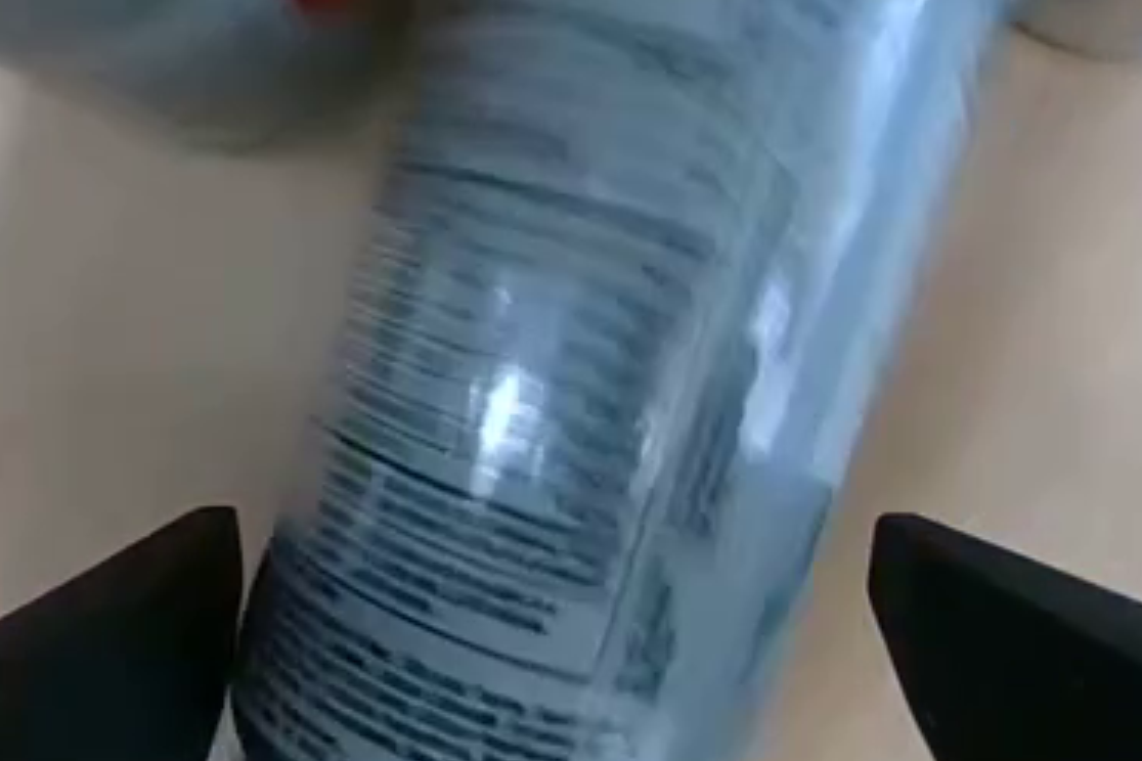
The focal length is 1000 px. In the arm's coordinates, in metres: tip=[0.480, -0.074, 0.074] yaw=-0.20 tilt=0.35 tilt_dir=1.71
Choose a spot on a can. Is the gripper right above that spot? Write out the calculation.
Can: at (609, 409)
Where the gripper would land: (586, 546)
Gap right in the image ≈ 0.003 m
Gap up in the image ≈ 0.017 m
Image right, in the arm's axes = (cos(yaw), sin(yaw)) = (cos(-0.20), sin(-0.20)) = (0.980, -0.199)
Image up, in the arm's axes = (-sin(yaw), cos(yaw)) = (0.199, 0.980)
Move = gap right × image right + gap up × image up = 0.003 × (0.980, -0.199) + 0.017 × (0.199, 0.980) = (0.006, 0.016) m
Target = tip + move = (0.480, -0.074) + (0.006, 0.016) = (0.486, -0.058) m
Distance to move = √(0.006² + 0.016²) = 0.017 m
Lined up (within 0.02 m)? 0.017 < 0.02, so yes
